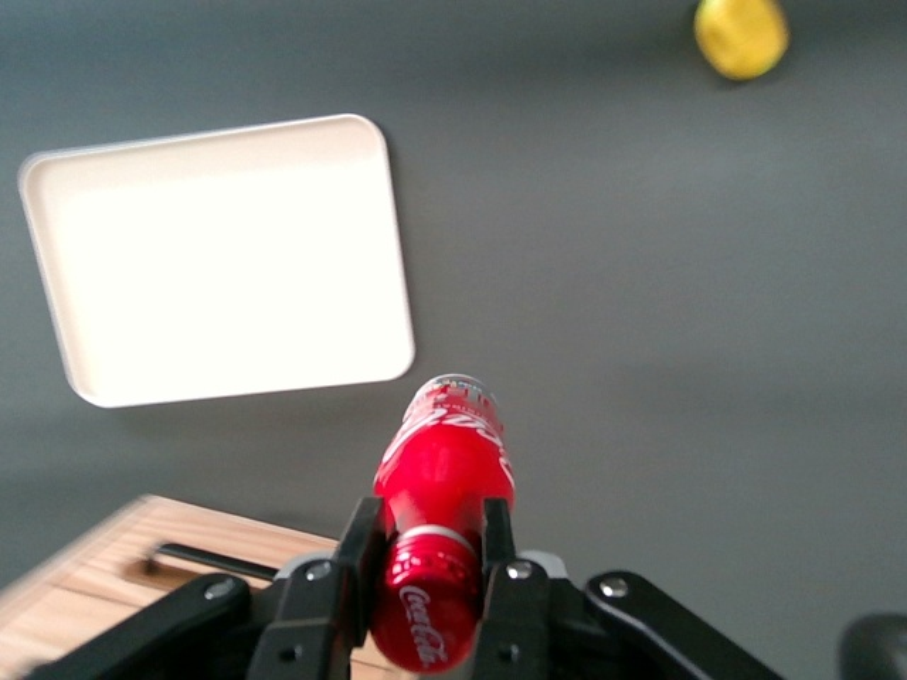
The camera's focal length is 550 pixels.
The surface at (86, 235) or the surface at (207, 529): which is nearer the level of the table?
surface at (86, 235)
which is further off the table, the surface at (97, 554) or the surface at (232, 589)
surface at (232, 589)
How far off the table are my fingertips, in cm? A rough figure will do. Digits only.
40
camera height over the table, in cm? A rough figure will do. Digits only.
54
